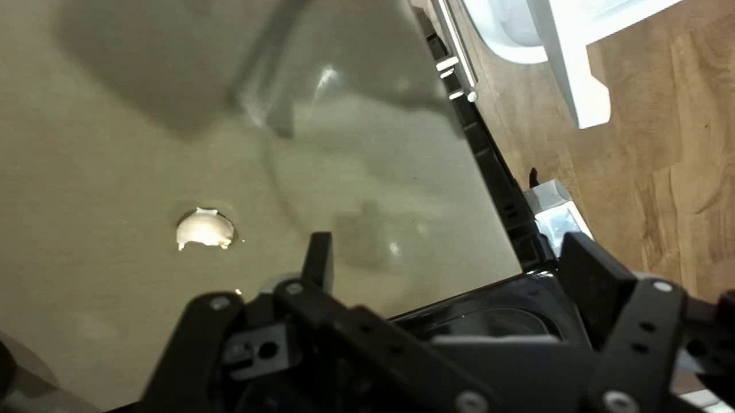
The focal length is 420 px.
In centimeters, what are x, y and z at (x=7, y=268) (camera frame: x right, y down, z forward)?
(-24.6, 4.1, 28.7)

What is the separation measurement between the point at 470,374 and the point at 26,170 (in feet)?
0.905

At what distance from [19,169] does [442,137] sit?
0.793 ft

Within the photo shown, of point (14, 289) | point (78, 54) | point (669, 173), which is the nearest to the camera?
point (78, 54)

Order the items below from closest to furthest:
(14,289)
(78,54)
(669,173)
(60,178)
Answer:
(78,54), (60,178), (14,289), (669,173)

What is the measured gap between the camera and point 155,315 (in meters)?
0.314

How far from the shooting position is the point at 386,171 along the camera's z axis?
241 mm

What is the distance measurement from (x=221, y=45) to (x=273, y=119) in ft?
0.139

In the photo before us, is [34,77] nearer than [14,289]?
Yes

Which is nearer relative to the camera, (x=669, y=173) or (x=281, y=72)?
(x=281, y=72)

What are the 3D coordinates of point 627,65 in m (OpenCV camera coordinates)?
(0.710, -0.395, 1.161)

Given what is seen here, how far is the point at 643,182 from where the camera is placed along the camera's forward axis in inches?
53.81

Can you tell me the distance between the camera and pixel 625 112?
1233 millimetres

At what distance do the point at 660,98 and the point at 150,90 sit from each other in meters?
1.401

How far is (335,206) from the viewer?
0.255 m

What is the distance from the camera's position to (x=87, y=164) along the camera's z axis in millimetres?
240

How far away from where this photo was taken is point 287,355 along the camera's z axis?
0.116 m

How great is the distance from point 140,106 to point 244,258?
0.112 m

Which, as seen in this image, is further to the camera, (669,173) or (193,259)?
(669,173)

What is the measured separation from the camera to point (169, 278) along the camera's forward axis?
291mm

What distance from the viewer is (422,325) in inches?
12.49

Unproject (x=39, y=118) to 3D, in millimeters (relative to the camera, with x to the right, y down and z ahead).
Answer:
(-175, -48, 224)

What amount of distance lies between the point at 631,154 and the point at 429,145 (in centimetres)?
133.8
